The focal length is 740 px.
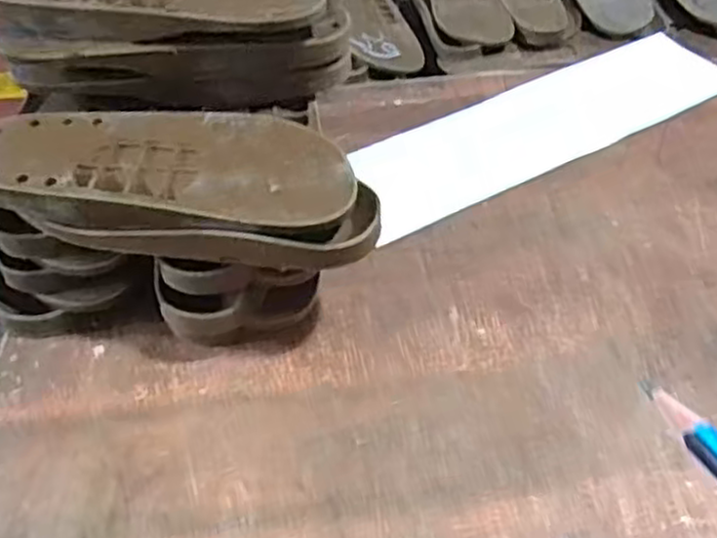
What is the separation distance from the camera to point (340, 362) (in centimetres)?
47.1

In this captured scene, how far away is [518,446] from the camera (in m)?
0.430

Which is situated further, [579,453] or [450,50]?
[450,50]

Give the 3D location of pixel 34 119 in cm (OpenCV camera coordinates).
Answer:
(-20.4, -9.4, 46.8)

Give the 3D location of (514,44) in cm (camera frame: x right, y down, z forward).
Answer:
(20.2, -29.0, 94.2)

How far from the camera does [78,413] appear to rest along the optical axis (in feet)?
1.490

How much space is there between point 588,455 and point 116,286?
312mm

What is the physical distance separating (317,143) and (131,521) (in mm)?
236

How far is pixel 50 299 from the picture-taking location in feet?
1.589

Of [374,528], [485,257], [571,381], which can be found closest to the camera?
[374,528]

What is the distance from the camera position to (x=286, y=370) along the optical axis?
18.38 inches

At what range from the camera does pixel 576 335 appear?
0.480 m

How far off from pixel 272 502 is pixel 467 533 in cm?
10.5

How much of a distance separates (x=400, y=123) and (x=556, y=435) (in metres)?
0.303

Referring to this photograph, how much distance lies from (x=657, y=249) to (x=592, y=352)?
4.34 inches

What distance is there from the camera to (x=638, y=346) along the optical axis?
473 millimetres

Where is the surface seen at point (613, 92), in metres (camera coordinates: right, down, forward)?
(0.224, -0.155, 0.640)

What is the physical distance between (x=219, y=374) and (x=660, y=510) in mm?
265

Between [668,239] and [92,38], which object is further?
[668,239]

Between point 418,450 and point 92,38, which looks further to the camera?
point 92,38

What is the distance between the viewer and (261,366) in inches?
18.44

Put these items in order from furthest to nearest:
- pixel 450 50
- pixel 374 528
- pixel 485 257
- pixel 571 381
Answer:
pixel 450 50 → pixel 485 257 → pixel 571 381 → pixel 374 528

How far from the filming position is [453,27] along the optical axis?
948mm
